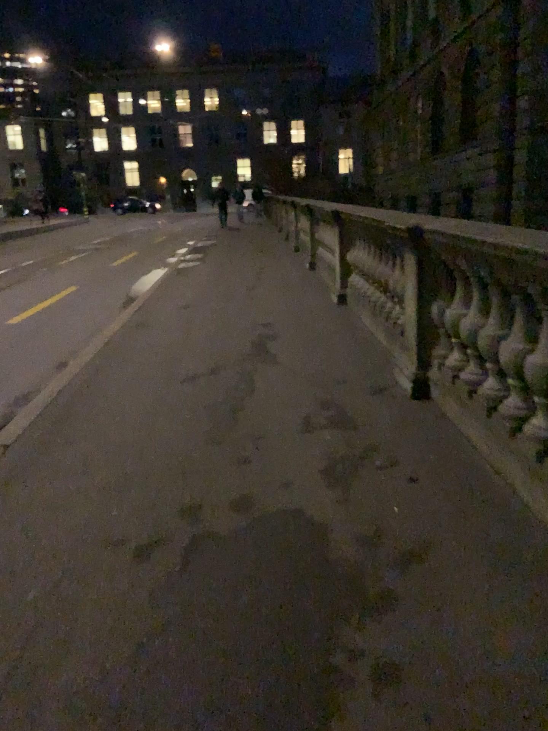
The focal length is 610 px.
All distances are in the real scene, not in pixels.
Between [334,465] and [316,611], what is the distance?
107 centimetres

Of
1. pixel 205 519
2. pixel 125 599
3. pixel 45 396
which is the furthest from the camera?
pixel 45 396

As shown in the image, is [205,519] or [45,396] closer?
[205,519]

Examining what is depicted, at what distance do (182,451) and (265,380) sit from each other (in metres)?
1.24

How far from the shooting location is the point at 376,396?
386 centimetres

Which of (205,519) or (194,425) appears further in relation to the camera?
(194,425)

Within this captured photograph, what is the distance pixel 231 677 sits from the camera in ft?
5.72

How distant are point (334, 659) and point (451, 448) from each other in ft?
4.96

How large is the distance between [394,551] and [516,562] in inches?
16.7

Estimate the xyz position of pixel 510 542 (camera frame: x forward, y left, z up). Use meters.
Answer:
(2.25, -0.88, -0.68)

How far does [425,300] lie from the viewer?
370cm

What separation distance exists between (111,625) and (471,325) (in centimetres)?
218

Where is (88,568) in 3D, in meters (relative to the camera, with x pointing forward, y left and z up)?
(2.34, 0.70, -0.80)

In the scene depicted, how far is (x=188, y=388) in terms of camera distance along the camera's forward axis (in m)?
4.41

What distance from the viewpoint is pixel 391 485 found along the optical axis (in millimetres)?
2748

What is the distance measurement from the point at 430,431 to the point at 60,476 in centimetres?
195

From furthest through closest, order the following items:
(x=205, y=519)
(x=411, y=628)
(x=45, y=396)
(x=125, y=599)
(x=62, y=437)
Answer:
(x=45, y=396) → (x=62, y=437) → (x=205, y=519) → (x=125, y=599) → (x=411, y=628)

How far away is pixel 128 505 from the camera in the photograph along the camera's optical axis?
2.79m

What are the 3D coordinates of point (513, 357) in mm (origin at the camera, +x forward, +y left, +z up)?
(2746, -1081, 2)

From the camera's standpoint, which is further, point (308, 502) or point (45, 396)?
point (45, 396)

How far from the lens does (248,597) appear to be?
210 centimetres

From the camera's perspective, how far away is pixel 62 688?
175 cm

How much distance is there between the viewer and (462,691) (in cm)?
164
